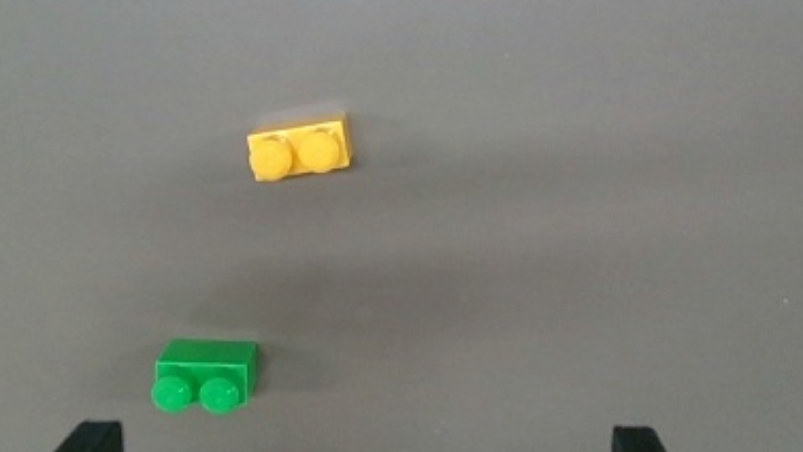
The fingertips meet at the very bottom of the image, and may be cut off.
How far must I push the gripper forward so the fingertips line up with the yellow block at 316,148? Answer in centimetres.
Around 36.9 centimetres forward.
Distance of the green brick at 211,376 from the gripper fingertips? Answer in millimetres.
My estimate: 430 millimetres.
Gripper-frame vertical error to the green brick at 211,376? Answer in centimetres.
It's 13.9 centimetres down.
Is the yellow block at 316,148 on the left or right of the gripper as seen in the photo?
Left, judging by the image.
